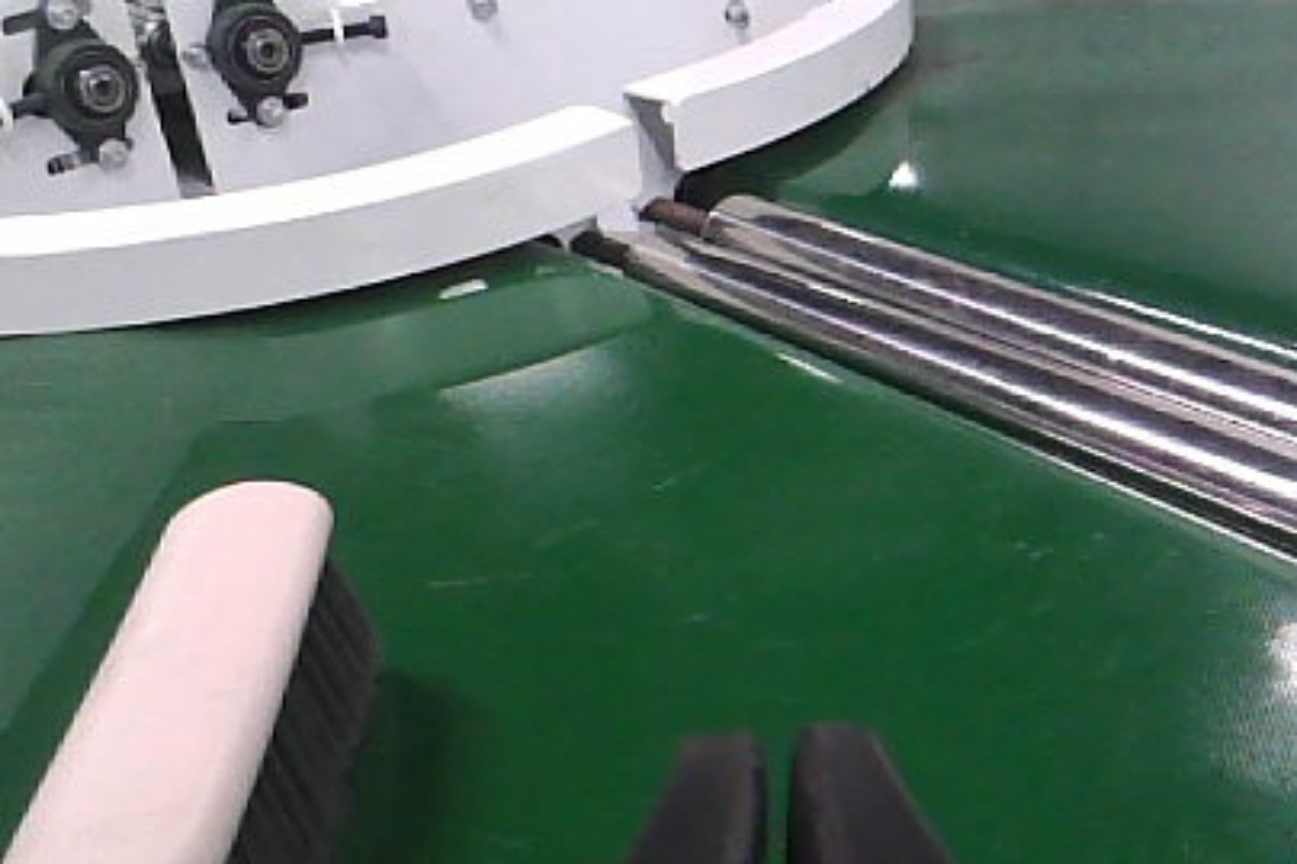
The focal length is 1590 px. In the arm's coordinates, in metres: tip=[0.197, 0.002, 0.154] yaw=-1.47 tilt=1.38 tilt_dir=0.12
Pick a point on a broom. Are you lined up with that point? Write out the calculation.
Broom: at (126, 782)
Going straight down, the gripper lands: below the picture
Error right in the picture ≈ -0.115 m
Error up in the picture ≈ 0.114 m
Picture right, in the arm's axes = (cos(yaw), sin(yaw)) = (cos(-1.47), sin(-1.47)) = (0.101, -0.995)
Picture up, in the arm's axes = (-sin(yaw), cos(yaw)) = (0.995, 0.101)
Move = error right × picture right + error up × picture up = -0.115 × (0.101, -0.995) + 0.114 × (0.995, 0.101) = (0.102, 0.126) m
New position = tip + move = (0.197, 0.002) + (0.102, 0.126) = (0.299, 0.128) m
Distance to move = √(0.102² + 0.126²) = 0.162 m
Lined up (within 0.02 m)? 0.162 ≥ 0.02, so no
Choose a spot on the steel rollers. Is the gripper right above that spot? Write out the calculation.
Steel rollers: at (1192, 425)
Going straight down, the gripper lands: below the picture
Error right in the picture ≈ 0.117 m
Error up in the picture ≈ 0.317 m
Picture right, in the arm's axes = (cos(yaw), sin(yaw)) = (cos(-1.47), sin(-1.47)) = (0.101, -0.995)
Picture up, in the arm's axes = (-sin(yaw), cos(yaw)) = (0.995, 0.101)
Move = error right × picture right + error up × picture up = 0.117 × (0.101, -0.995) + 0.317 × (0.995, 0.101) = (0.327, -0.084) m
New position = tip + move = (0.197, 0.002) + (0.327, -0.084) = (0.524, -0.082) m
Distance to move = √(0.327² + (-0.084)²) = 0.338 m
Lined up (within 0.02 m)? 0.338 ≥ 0.02, so no
